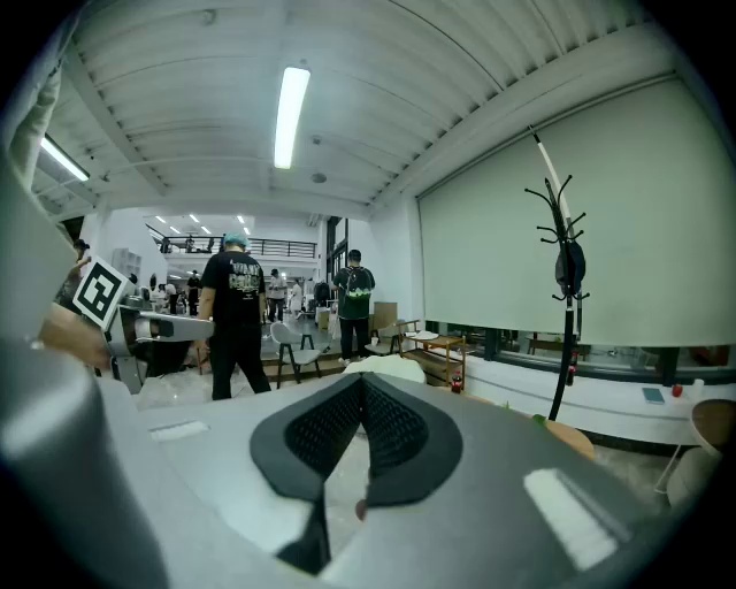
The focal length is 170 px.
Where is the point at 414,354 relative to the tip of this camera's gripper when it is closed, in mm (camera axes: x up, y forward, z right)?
(-706, 1669, 557)

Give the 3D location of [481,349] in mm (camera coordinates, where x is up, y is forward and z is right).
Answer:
(-723, 1681, 1319)

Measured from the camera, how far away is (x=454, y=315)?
1.840m

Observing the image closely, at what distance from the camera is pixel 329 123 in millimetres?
1419

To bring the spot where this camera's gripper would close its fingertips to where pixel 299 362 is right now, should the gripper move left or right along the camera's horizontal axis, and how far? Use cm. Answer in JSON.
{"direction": "left", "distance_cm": 61.2}

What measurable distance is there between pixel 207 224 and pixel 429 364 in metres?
7.693

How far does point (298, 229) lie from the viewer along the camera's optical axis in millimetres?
5422

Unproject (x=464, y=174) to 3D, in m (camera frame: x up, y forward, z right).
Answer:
(1.263, 1.638, 1.144)

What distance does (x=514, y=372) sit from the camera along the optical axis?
3.736ft

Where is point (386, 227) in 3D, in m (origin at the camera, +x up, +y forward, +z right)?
(0.939, 2.750, 0.377)

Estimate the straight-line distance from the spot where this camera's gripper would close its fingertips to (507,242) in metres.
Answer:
1.826

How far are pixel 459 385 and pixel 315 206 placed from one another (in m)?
3.001

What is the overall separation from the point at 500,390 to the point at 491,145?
7.667 feet

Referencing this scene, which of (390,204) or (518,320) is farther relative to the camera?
(390,204)

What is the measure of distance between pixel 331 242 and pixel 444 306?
14.101 feet

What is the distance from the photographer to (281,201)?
248.1 centimetres

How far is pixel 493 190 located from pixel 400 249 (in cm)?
138.7

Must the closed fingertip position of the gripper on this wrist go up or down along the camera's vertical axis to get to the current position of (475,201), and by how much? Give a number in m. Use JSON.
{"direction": "up", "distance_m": 0.931}

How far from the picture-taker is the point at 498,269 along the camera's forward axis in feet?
4.566

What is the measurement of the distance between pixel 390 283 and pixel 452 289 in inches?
39.39

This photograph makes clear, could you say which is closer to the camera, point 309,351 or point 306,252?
point 309,351

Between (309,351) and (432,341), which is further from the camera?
(309,351)

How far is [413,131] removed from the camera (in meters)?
1.535

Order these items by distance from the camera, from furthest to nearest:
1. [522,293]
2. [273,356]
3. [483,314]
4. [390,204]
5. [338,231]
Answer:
1. [338,231]
2. [390,204]
3. [273,356]
4. [483,314]
5. [522,293]

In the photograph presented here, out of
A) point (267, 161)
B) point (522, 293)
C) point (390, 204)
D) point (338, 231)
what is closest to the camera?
point (522, 293)

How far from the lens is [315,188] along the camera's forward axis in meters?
2.548

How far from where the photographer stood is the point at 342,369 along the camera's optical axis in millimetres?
2243
